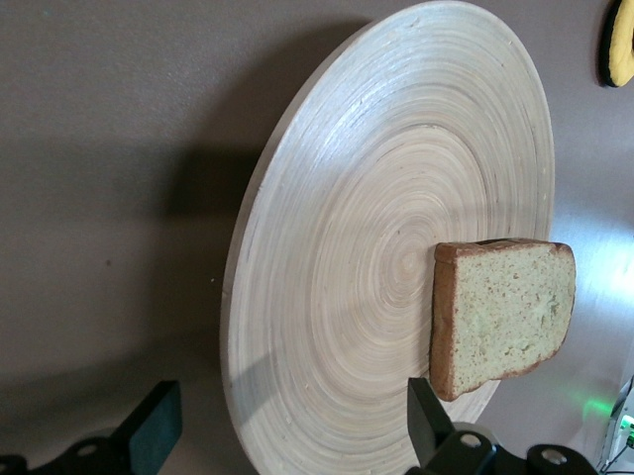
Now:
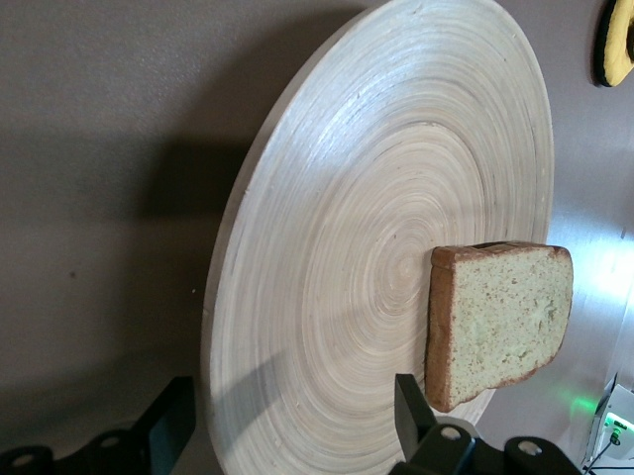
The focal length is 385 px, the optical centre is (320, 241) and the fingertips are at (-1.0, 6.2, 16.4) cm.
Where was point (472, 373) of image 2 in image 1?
[474, 364]
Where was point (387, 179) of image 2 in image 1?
[391, 178]
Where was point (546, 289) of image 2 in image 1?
[548, 284]
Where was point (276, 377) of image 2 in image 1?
[287, 359]
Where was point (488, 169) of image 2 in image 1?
[490, 169]
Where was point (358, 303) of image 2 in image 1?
[363, 294]
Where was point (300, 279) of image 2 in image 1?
[309, 270]
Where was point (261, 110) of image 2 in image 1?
[272, 117]
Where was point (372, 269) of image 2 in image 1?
[377, 263]
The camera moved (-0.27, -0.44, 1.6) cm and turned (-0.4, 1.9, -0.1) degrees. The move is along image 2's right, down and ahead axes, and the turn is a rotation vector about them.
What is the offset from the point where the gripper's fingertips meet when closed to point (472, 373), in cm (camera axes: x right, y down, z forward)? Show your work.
Match in image 1: (474, 364)
Lens distortion: small, but the parallax is too slight for a reliable depth
Depth ≈ 27.3 cm
Right of the camera = (x − centre x) × depth / focal length = (472 − 320) × 27.3 / 385 = 10.8 cm
Down from the camera = (y − centre y) × depth / focal length = (373 − 241) × 27.3 / 385 = 9.4 cm
Offset = (right, down, depth) − fingertips = (10.8, 9.4, 27.3) − (-1.0, 6.2, 16.4) = (11.8, 3.2, 10.9) cm
Would the fingertips close on that exact spot? no
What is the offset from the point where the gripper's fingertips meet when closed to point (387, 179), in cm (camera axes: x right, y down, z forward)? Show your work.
Match in image 1: (391, 178)
Lens distortion: small
With the camera's turn undone = (391, 178) rotated by (0.4, -1.9, 0.1) degrees = (378, 176)
Parallax in x = 378 − 387 = -9 px, too small to triangulate
Depth ≈ 21.0 cm
Right of the camera = (x − centre x) × depth / focal length = (387 − 320) × 21.0 / 385 = 3.7 cm
Down from the camera = (y − centre y) × depth / focal length = (179 − 241) × 21.0 / 385 = -3.4 cm
Offset = (right, down, depth) − fingertips = (3.7, -3.4, 21.0) − (-1.0, 6.2, 16.4) = (4.7, -9.6, 4.6) cm
Would the fingertips close on that exact spot? no
